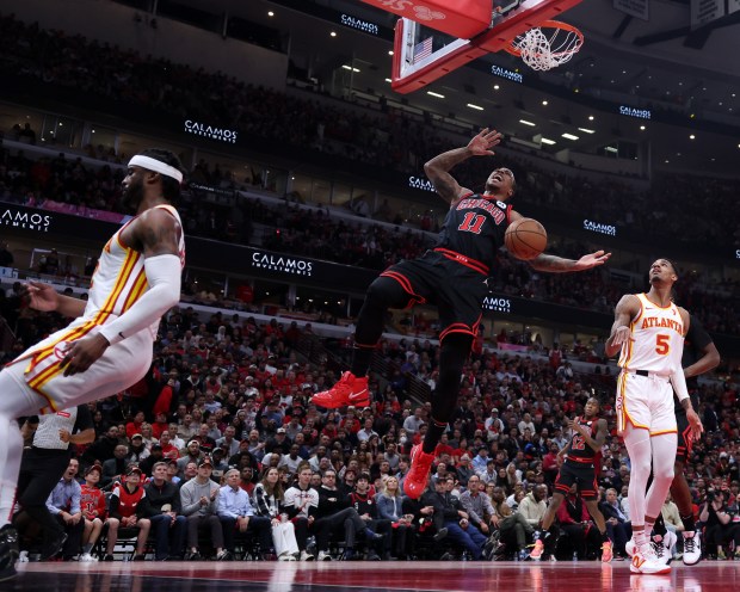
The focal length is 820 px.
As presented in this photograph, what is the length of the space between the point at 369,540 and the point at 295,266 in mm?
15757

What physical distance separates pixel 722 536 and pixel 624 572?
1027 cm

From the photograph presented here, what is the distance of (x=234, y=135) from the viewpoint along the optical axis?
28938 millimetres

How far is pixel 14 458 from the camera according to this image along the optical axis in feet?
12.1

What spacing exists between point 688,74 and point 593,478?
109ft

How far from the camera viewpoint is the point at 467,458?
599 inches

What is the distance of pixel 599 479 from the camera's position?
17.0 meters

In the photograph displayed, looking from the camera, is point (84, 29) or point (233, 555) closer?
point (233, 555)

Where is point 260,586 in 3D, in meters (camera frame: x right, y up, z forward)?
(-0.53, -1.41, 3.95)

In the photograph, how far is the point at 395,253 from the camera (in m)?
29.6

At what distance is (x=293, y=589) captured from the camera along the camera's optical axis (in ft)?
12.4

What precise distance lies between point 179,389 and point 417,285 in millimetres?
10864

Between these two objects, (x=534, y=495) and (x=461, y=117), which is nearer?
(x=534, y=495)

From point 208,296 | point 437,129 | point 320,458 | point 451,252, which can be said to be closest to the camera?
point 451,252

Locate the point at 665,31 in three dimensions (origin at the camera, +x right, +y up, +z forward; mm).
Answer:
(13744, 12300, 38000)

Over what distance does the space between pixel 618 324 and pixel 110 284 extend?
15.0 feet

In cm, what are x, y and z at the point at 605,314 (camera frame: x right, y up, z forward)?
(953, -75, 3303)

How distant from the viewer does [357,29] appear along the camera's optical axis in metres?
32.1

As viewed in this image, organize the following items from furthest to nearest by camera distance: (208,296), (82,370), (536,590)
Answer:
(208,296) > (536,590) > (82,370)

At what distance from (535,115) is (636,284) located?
10.0m

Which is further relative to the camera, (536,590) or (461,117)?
(461,117)

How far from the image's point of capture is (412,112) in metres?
37.6

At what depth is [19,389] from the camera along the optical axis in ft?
11.9
